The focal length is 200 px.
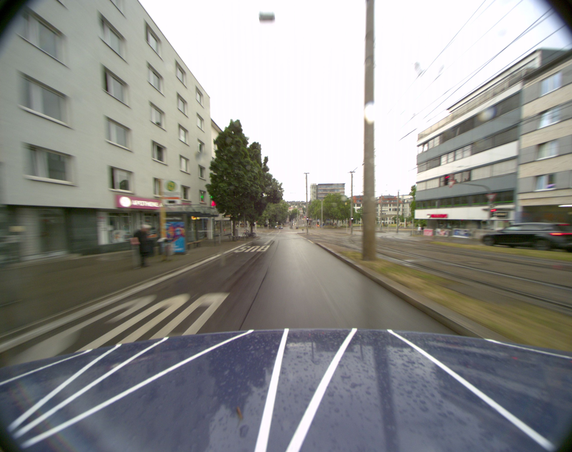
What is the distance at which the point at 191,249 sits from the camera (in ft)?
46.5

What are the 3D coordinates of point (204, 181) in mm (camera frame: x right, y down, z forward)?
(-9211, -5235, 22390)

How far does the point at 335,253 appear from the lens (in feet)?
35.2

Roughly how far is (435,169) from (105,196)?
3822cm

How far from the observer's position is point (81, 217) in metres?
10.1

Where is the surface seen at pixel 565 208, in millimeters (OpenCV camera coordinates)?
(26648, -1845, 19252)

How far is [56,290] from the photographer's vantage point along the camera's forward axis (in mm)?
5089

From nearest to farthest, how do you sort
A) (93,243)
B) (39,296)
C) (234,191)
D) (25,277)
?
(39,296) < (25,277) < (93,243) < (234,191)

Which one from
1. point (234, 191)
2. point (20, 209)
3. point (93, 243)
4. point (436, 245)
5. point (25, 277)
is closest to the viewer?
point (25, 277)

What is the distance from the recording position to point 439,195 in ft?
96.6

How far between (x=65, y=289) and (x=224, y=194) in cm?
1364

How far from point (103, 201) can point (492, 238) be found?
24014 mm

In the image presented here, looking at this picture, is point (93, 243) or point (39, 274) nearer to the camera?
point (39, 274)

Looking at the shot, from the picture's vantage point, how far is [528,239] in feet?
38.0

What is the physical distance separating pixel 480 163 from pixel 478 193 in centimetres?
343

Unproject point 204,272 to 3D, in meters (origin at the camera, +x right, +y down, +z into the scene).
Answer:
(-3.20, 1.70, 7.80)

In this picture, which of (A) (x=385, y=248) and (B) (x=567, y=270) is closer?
(B) (x=567, y=270)

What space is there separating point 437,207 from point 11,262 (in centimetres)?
4007

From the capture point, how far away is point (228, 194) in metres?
19.2

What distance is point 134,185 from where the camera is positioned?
1283cm

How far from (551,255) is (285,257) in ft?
40.4

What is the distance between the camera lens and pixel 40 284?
227 inches
